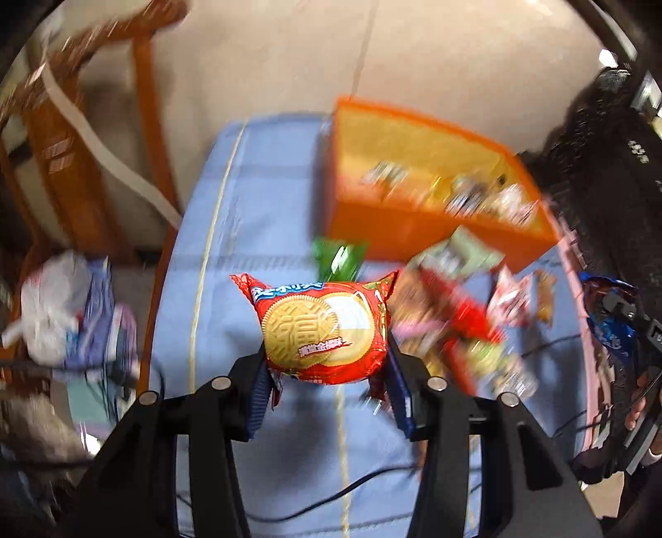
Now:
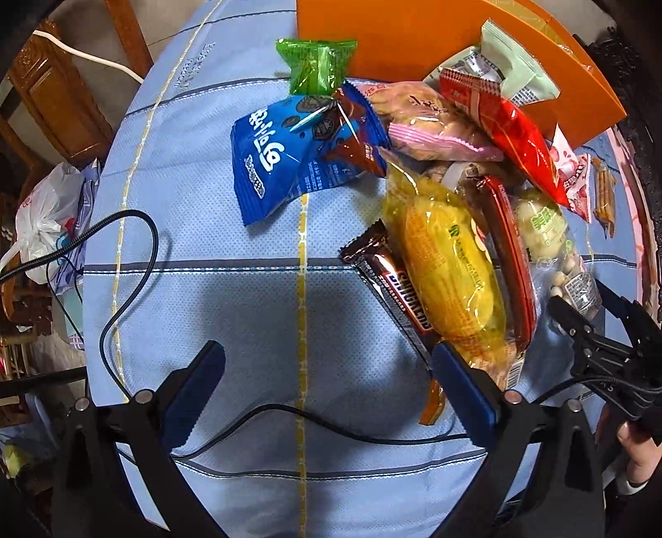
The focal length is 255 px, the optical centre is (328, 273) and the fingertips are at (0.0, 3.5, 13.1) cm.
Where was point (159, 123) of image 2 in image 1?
[211, 284]
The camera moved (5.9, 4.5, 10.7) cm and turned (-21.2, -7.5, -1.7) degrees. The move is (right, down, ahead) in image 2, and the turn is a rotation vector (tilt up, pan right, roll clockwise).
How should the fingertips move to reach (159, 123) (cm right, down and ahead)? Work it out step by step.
Same point in image 1: (211, 284)
Lens distortion: too large to triangulate
Estimated depth ≈ 16.5 cm
Right of the camera ≈ -15.6 cm
Down from the camera ≈ -13.8 cm
From the fingertips = (right, down, depth) - fingertips = (-15.6, -13.8, 16.5) - (0.0, 3.5, 13.1) = (-15.6, -17.3, 3.4) cm
Would closing now pinch that exact spot? no
